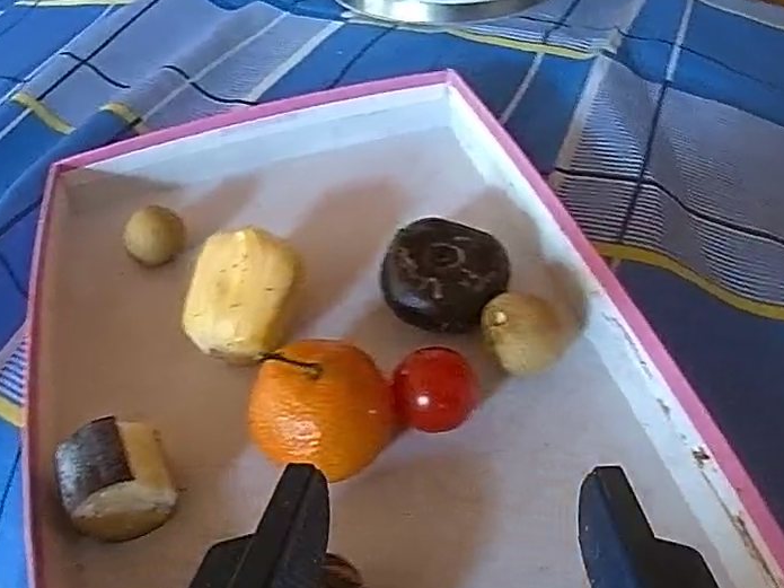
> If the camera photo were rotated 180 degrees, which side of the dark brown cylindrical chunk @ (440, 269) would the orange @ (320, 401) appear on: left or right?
right
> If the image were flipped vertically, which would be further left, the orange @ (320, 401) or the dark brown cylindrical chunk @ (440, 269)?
the orange
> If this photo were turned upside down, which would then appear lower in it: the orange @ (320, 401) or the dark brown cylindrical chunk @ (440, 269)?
the dark brown cylindrical chunk
